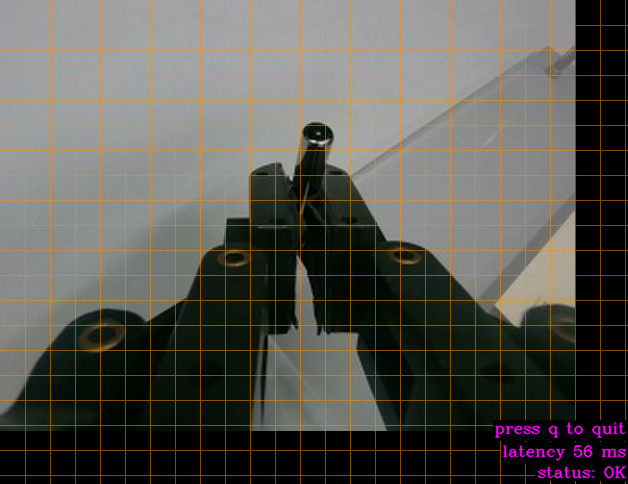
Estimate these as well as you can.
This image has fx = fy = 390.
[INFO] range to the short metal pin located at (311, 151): 92 millimetres
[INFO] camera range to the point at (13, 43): 138 millimetres
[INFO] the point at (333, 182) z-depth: 102 millimetres
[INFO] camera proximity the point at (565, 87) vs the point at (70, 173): the point at (70, 173)
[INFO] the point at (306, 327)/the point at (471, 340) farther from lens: the point at (306, 327)
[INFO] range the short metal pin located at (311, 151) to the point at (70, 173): 82 millimetres
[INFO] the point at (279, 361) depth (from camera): 116 millimetres
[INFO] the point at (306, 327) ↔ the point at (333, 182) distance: 48 millimetres
